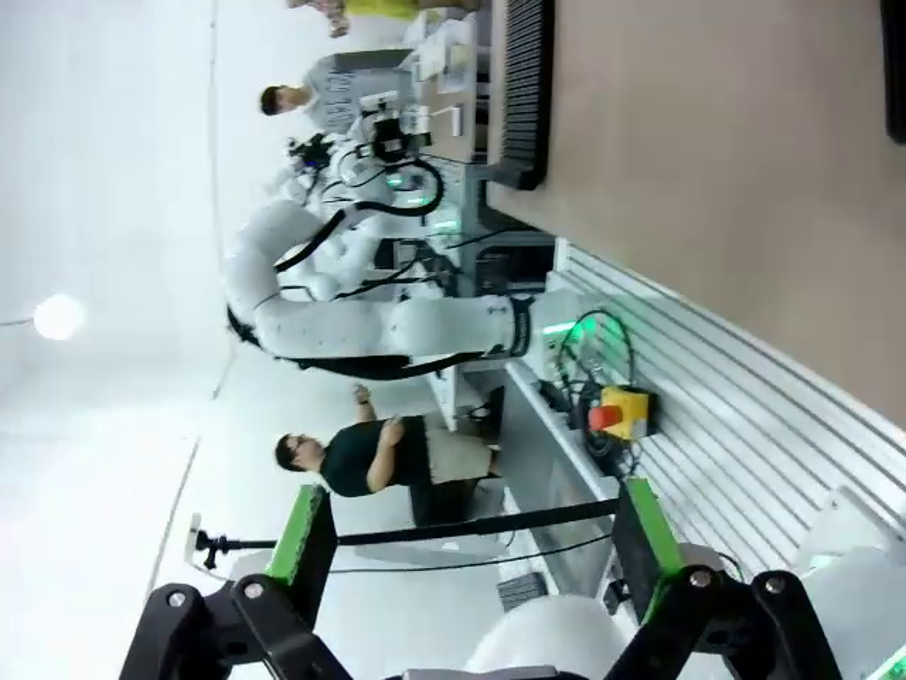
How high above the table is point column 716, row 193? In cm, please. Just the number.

0.0

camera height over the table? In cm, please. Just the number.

34.0

